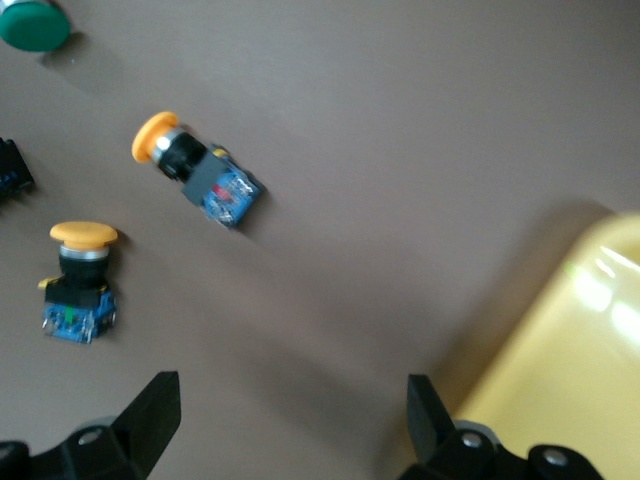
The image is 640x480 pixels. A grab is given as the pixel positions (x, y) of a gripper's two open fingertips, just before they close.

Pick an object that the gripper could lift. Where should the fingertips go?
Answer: [[44, 267], [128, 285]]

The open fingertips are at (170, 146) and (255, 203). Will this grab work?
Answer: No

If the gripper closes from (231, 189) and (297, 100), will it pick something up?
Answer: No

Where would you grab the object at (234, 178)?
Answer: [[183, 206], [232, 134]]

